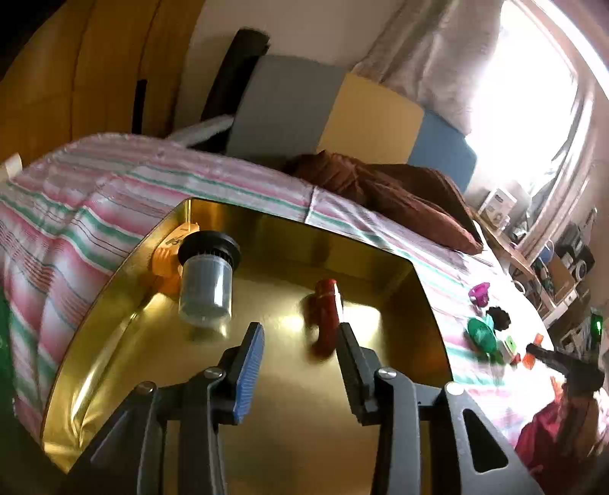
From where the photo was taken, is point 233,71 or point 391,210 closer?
point 391,210

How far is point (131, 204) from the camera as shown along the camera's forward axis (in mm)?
265

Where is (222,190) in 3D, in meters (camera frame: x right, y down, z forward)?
(-0.125, -0.121, 0.350)

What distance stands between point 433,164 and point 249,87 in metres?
0.861

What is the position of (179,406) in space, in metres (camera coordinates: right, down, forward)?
(-0.042, 0.049, 0.063)

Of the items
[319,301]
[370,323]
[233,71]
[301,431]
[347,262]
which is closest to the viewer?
[301,431]

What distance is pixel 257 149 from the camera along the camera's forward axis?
88.0 centimetres

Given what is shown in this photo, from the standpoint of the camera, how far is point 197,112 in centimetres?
102.7

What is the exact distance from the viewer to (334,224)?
37.1cm

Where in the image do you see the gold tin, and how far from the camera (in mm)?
[426,304], 213 mm

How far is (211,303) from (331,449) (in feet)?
0.487

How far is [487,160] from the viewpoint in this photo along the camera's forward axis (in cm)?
102.1

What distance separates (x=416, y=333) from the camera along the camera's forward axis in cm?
21.4

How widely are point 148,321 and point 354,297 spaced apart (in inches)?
8.62

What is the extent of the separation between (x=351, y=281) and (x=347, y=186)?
26.5cm

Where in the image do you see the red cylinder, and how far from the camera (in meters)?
(327, 316), 0.211 meters

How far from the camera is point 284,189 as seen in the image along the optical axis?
40.7 centimetres

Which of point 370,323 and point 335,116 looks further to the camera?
point 335,116

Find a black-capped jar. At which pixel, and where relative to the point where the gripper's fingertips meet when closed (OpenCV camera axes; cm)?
[207, 283], offset (-6.8, -2.1, 3.4)

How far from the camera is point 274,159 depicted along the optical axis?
35.36 inches
